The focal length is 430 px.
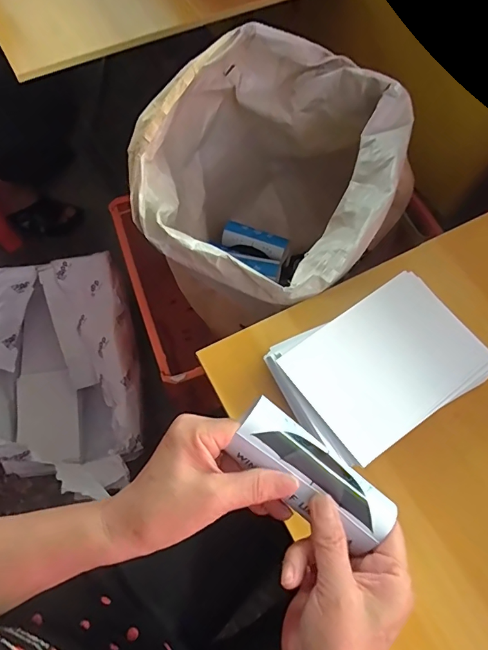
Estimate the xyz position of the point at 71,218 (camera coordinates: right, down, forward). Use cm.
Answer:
(-48.6, -30.0, 120.8)

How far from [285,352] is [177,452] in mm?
166

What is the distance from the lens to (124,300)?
888 millimetres

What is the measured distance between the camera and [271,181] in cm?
85.6

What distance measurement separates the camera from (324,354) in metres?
0.410

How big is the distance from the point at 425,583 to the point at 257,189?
27.79 inches

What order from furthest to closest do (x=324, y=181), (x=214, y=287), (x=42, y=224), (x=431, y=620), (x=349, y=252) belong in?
(x=42, y=224)
(x=324, y=181)
(x=214, y=287)
(x=349, y=252)
(x=431, y=620)

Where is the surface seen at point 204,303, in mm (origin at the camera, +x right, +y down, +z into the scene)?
(-60, -32, 645)

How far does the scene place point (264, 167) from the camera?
83.5 centimetres

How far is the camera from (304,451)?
28.7 cm

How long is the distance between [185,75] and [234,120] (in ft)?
0.764

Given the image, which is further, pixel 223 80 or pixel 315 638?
pixel 223 80

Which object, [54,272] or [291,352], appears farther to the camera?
[54,272]

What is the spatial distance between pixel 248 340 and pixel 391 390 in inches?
5.82

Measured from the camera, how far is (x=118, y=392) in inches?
31.44

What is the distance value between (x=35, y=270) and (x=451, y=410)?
818 mm

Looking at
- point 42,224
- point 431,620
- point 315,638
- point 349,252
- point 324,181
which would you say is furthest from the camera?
point 42,224

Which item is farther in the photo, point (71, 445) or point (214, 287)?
point (71, 445)

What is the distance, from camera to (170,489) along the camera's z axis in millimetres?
268

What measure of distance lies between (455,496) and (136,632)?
0.307 m

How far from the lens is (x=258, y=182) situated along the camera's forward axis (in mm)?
851

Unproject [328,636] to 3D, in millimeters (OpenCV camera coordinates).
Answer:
(48, 178, 245)

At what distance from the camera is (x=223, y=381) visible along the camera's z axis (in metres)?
0.424
